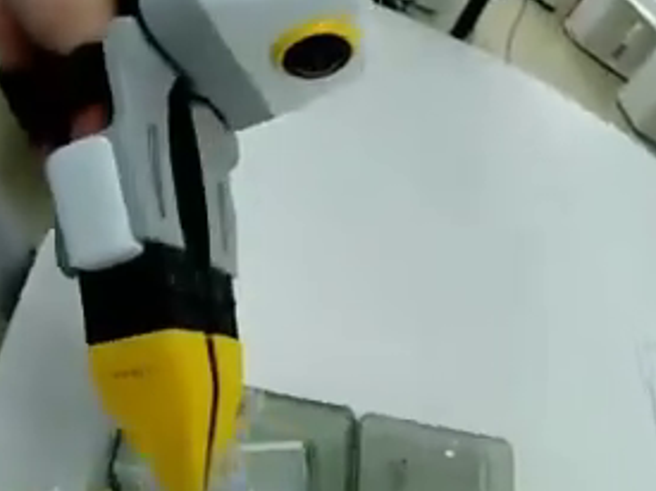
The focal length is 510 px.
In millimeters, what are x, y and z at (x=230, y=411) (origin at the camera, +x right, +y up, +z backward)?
(-28, -49, -140)

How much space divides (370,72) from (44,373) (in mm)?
463

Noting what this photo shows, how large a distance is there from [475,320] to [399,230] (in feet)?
0.316

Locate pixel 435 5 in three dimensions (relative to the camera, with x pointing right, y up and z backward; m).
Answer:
(0.565, 1.204, -2.305)

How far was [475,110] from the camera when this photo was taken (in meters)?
0.604

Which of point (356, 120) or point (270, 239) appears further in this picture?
point (356, 120)

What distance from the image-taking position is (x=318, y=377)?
306 mm

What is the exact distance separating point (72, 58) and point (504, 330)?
0.367m

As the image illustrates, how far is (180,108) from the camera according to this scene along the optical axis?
0.525 feet

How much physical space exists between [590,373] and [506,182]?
0.224 meters

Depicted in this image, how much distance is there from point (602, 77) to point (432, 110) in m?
4.077

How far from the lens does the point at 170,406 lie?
0.117 metres

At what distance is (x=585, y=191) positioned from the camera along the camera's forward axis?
0.610 metres

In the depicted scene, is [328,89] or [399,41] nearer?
[328,89]

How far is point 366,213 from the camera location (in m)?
0.409

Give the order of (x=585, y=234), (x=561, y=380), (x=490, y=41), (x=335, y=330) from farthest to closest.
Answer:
(x=490, y=41) > (x=585, y=234) > (x=561, y=380) > (x=335, y=330)

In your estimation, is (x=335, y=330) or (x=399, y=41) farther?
(x=399, y=41)

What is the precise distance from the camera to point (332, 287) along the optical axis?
352 mm

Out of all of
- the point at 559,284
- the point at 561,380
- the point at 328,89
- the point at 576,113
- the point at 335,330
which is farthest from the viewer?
the point at 576,113

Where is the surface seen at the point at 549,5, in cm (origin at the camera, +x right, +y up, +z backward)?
(218.6, 230.8, -414.4)

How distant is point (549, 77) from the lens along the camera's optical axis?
299.7 cm

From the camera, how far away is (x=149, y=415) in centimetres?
11.7

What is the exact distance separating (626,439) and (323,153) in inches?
15.06
